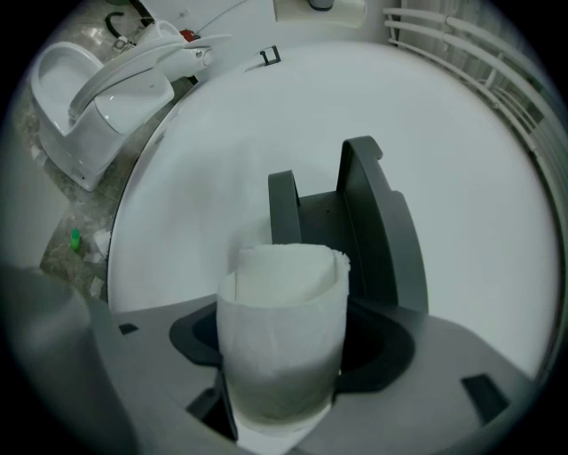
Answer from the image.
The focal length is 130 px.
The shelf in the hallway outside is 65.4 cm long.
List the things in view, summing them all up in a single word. Bathroomware
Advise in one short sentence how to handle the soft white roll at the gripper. Grip it gently so it doesn't get crushed or torn.
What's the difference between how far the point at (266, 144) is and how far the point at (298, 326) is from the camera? 18.1 cm farther.
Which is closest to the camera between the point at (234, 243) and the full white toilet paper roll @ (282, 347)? The full white toilet paper roll @ (282, 347) is closest.
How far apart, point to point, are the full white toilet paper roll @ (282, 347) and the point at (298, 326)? About 1.3 cm apart.
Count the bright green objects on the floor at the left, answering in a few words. One green object
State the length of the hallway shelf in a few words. 65.4 cm
